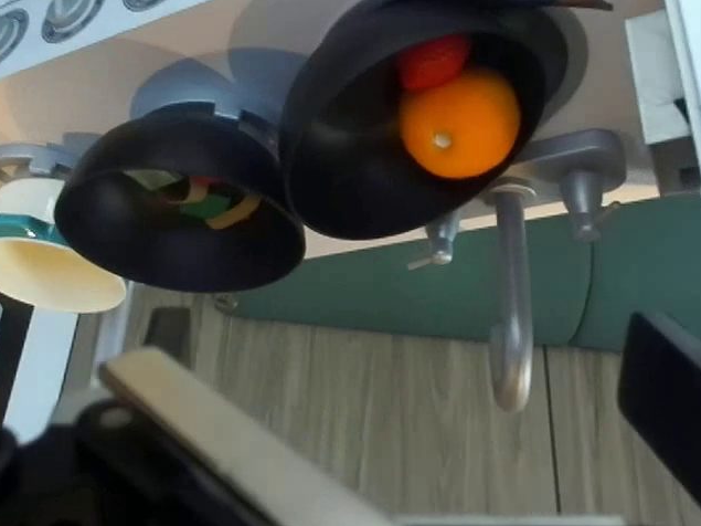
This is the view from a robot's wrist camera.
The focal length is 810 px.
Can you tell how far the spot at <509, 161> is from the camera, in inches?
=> Somewhere near 21.1 in.
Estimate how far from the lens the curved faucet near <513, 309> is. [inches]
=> Somewhere near 21.4 in.
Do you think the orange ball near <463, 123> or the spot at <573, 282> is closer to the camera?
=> Closer: the orange ball near <463, 123>
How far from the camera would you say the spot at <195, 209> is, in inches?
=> 22.7 in or so.
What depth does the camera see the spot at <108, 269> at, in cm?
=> About 57.3 cm.
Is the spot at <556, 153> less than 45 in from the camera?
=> Yep
